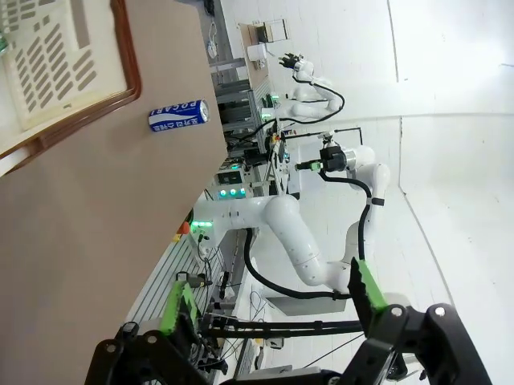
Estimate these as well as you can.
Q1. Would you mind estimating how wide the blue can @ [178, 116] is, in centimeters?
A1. 4.8

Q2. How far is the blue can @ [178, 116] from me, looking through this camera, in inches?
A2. 23.2

